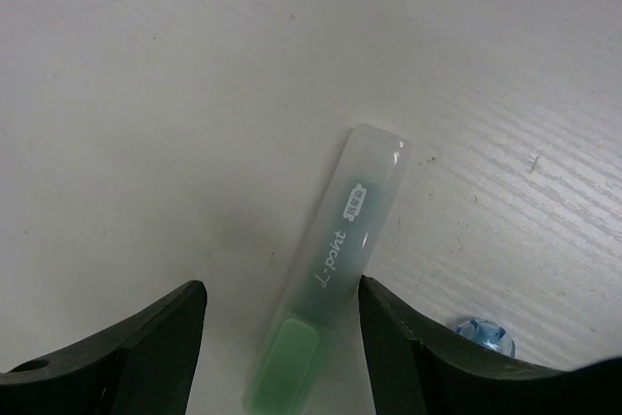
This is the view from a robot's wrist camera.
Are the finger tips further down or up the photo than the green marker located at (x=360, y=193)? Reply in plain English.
In the photo, the finger tips appear further down.
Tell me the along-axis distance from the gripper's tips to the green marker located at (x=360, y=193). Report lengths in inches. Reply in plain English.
The approach-axis offset between the TCP and the green marker located at (x=360, y=193) is 0.8 in.
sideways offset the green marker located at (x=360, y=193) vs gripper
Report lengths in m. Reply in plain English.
The off-center distance of the green marker located at (x=360, y=193) from the gripper centerline is 0.028 m to the right.
